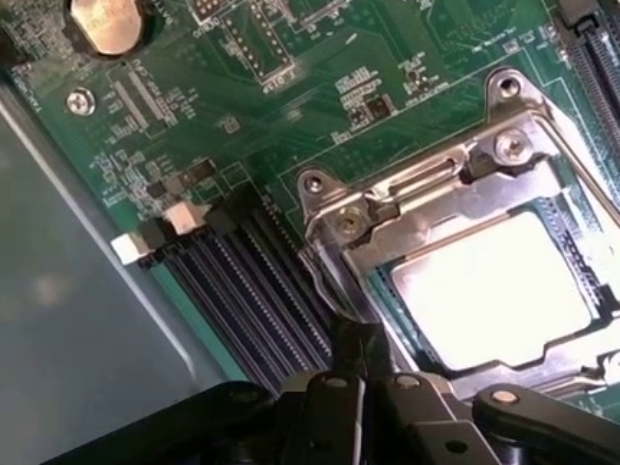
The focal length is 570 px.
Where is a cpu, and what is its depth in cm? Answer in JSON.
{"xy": [495, 290], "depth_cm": 15.0}
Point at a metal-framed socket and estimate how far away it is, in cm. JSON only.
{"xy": [509, 153], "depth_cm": 13.7}
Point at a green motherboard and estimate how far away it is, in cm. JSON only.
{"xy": [331, 30], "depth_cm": 14.1}
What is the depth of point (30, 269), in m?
0.145
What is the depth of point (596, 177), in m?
0.140
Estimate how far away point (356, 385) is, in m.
0.106
